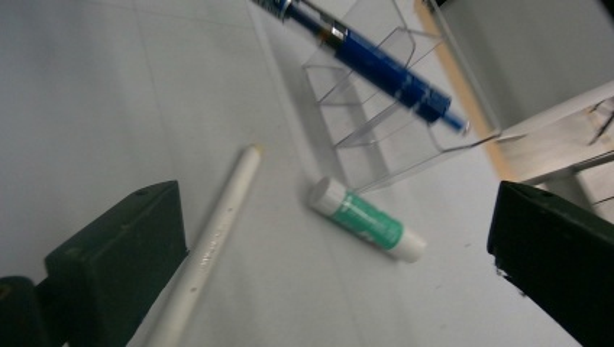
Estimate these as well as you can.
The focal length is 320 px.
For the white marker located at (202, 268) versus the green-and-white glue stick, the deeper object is the green-and-white glue stick.
